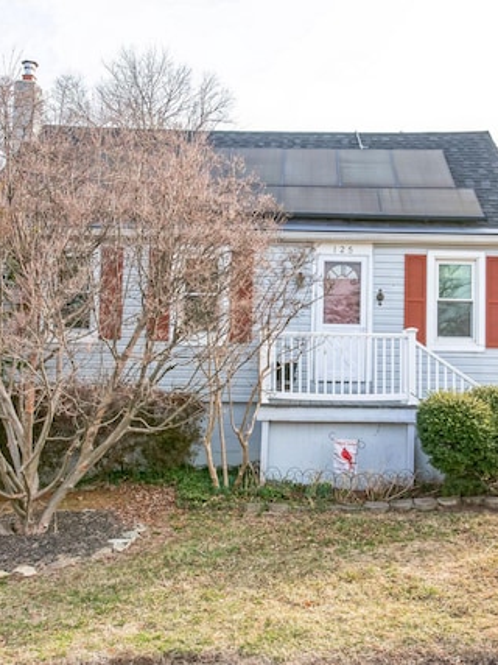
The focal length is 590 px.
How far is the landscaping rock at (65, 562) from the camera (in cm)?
511.3
